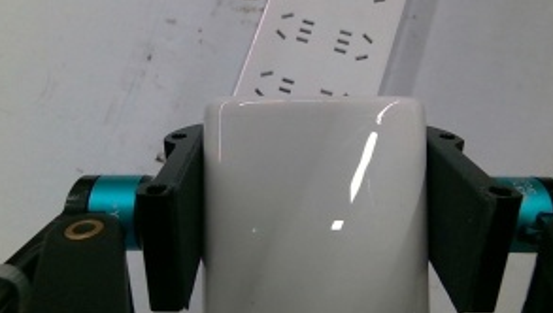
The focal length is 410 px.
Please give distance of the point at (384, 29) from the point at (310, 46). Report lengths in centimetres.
4.8
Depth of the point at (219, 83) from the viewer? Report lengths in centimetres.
29.0
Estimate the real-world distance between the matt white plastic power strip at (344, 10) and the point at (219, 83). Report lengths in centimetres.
9.8
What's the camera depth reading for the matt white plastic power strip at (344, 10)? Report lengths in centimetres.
26.4
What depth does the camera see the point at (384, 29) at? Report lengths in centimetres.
26.1
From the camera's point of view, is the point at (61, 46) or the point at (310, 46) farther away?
point at (61, 46)
